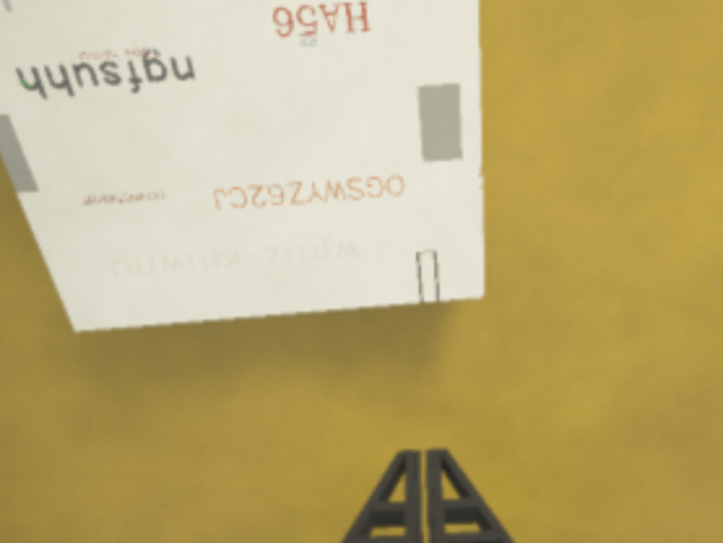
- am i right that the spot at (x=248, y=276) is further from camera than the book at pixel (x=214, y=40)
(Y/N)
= Y.
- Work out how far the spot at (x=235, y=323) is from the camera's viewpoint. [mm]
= 237
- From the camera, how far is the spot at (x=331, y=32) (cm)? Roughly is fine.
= 15
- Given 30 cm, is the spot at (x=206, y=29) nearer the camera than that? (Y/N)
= Y.
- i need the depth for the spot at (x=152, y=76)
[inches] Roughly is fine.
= 6
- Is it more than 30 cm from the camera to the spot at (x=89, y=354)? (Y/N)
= N.
